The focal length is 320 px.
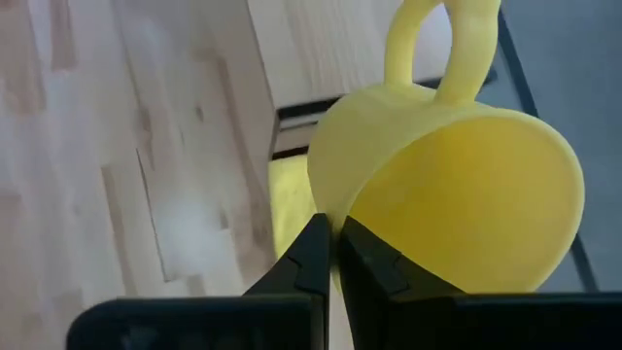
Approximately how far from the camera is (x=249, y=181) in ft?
1.35

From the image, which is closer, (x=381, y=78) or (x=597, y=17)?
(x=381, y=78)

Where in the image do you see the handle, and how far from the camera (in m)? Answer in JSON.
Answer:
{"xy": [437, 49], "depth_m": 0.314}

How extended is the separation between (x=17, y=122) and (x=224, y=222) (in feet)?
0.89

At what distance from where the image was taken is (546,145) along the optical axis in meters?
0.11

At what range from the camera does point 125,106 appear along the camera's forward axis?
39.7 cm

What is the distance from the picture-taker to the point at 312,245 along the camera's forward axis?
80mm

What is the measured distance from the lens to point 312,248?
78 millimetres

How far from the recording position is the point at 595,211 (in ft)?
4.87

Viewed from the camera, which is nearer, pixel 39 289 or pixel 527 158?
pixel 527 158

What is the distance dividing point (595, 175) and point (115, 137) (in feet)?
6.47

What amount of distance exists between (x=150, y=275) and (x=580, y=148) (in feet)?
6.26

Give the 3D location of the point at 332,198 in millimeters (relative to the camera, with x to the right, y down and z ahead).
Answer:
(8, 9, 110)

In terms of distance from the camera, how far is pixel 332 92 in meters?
0.29

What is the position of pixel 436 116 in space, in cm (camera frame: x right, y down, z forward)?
(4.0, -1.8, 9.8)

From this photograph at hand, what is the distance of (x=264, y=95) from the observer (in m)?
0.43

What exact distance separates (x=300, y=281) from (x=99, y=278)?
1.304 ft

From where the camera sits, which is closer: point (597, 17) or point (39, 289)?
point (39, 289)
